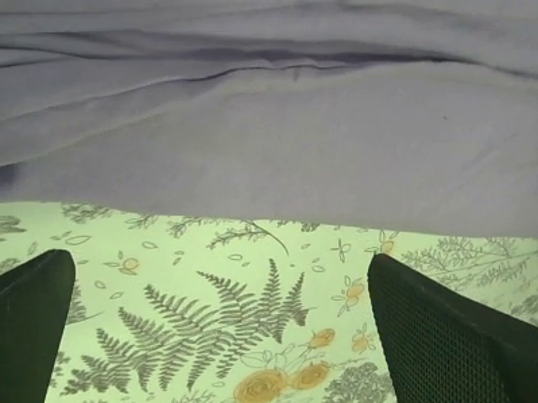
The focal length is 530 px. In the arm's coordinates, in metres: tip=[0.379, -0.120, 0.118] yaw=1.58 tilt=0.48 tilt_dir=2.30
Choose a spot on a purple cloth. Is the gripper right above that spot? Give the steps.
Purple cloth: at (413, 49)
Spot straight below the gripper: (133, 124)
Offset right in the picture ≈ 0.139 m
Offset up in the picture ≈ 0.021 m
Picture right, in the arm's axes = (cos(yaw), sin(yaw)) = (cos(1.58), sin(1.58)) = (-0.009, 1.000)
Picture up, in the arm's axes = (-sin(yaw), cos(yaw)) = (-1.000, -0.009)
Move = offset right × picture right + offset up × picture up = 0.139 × (-0.009, 1.000) + 0.021 × (-1.000, -0.009) = (-0.022, 0.139) m
Goal = tip + move = (0.379, -0.120) + (-0.022, 0.139) = (0.357, 0.019) m
Distance to move = √((-0.022)² + 0.139²) = 0.141 m
Lined up (within 0.02 m)? 0.141 ≥ 0.02, so no
